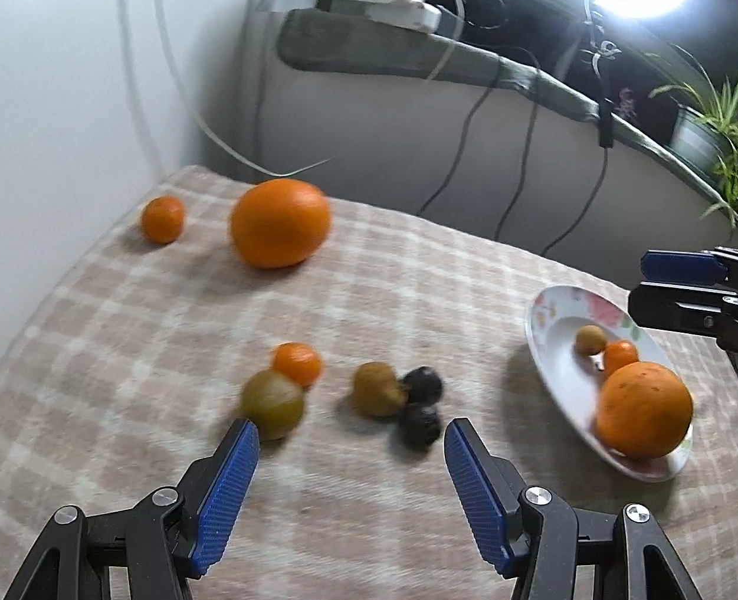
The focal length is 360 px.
Is the green-brown fruit at (274, 403) farther from the camera than the cloth at (418, 305)?
[A] Yes
[B] No
Answer: [B] No
Which one is closer up, the small brown fruit at (590, 340) or the spot at pixel (81, 445)?
[A] the small brown fruit at (590, 340)
[B] the spot at pixel (81, 445)
Answer: [B] the spot at pixel (81, 445)
Which of these two is further from the camera: the spot at pixel (557, 333), the spot at pixel (287, 119)?
[A] the spot at pixel (287, 119)
[B] the spot at pixel (557, 333)
Answer: [A] the spot at pixel (287, 119)
depth check: the spot at pixel (290, 29) vs the small mandarin at (163, 219), which is farther
[A] the small mandarin at (163, 219)
[B] the spot at pixel (290, 29)
Answer: [B] the spot at pixel (290, 29)
Depth estimate for the spot at pixel (276, 293), please.
[A] 24.0 cm
[B] 37.7 cm
Answer: [A] 24.0 cm
What distance separates the spot at pixel (575, 377) from the camera?
[A] 23.9 cm
[B] 40.3 cm
Answer: [A] 23.9 cm
Give the depth of the spot at pixel (374, 218) relative to the camera.
[A] 22.1 cm
[B] 34.2 cm
Answer: [B] 34.2 cm
Please give distance of the spot at pixel (374, 218) from the green-brown fruit at (274, 403).
[A] 5.0 cm
[B] 10.7 cm
[C] 49.7 cm
[D] 23.1 cm
Answer: [D] 23.1 cm
